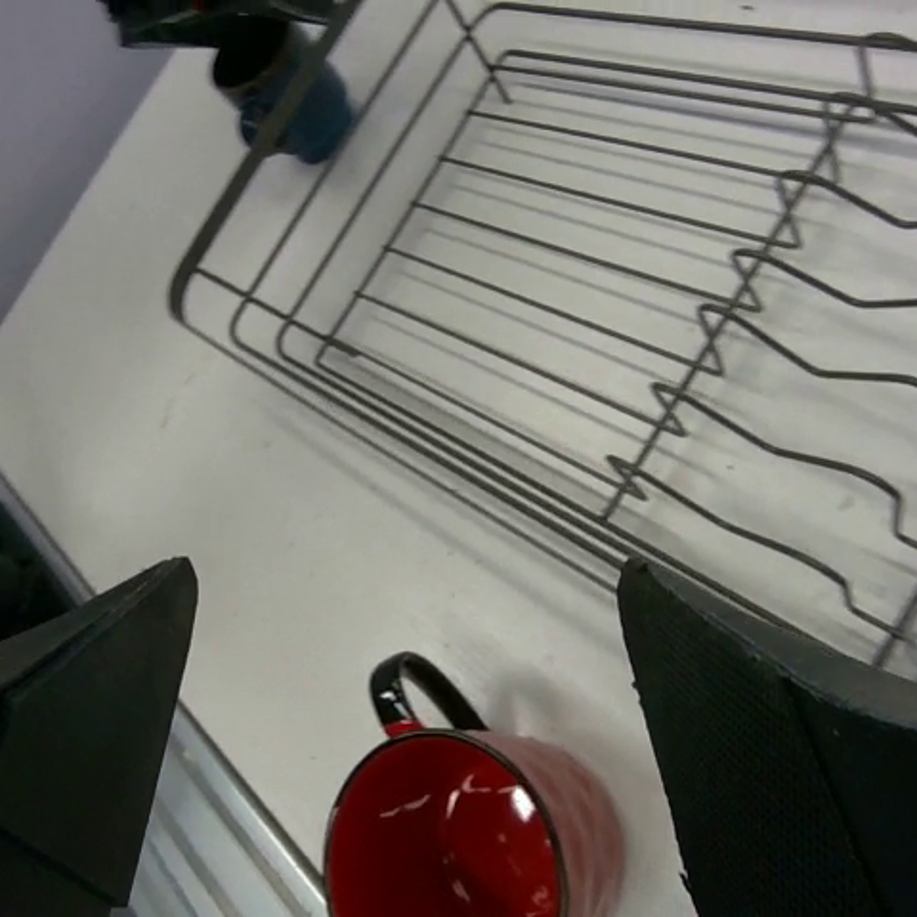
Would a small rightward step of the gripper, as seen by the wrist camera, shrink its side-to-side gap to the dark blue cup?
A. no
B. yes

A

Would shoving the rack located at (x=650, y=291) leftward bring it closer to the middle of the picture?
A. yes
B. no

A

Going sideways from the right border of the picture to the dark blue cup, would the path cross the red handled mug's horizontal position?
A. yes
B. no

A

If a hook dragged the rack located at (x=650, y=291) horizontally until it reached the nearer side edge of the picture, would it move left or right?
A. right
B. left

A

